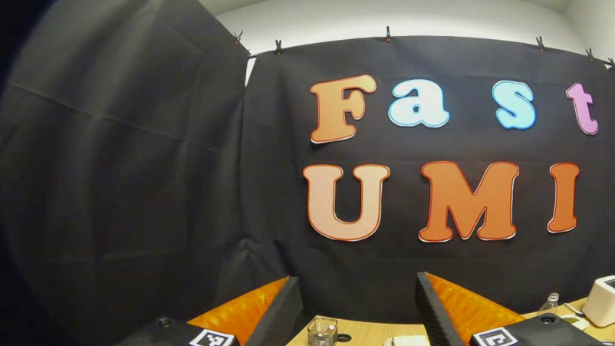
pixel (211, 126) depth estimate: 88.1 centimeters
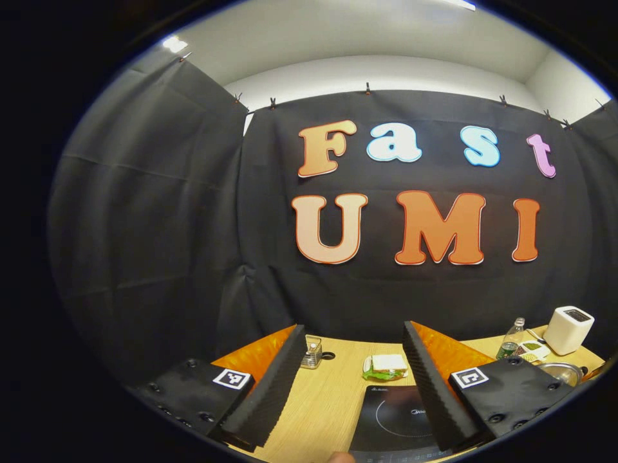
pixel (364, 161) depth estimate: 79.4 centimeters
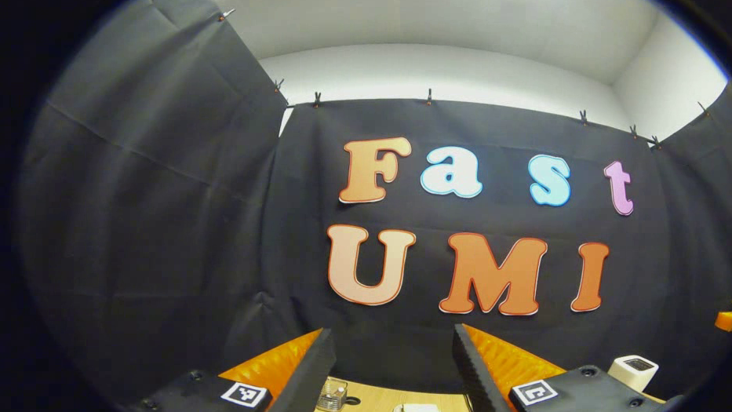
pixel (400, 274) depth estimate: 83.6 centimeters
